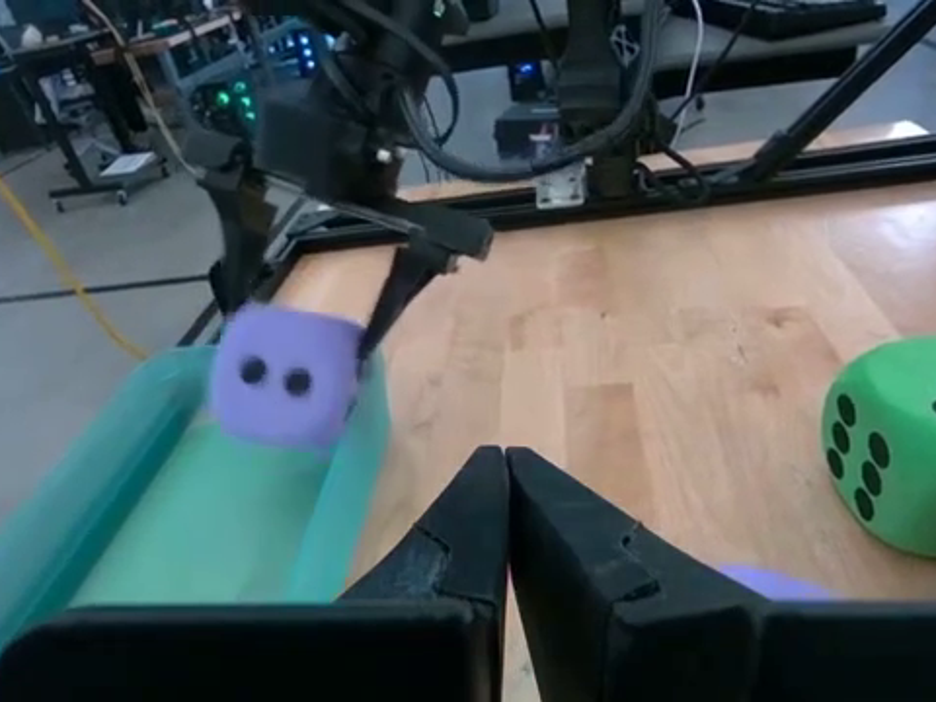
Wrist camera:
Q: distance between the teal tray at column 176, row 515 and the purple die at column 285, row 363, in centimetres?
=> approx. 15.0 centimetres
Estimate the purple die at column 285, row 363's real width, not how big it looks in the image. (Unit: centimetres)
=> approx. 8.0 centimetres
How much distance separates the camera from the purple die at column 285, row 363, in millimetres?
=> approx. 351 millimetres
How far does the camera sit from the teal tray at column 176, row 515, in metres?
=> approx. 0.416 metres
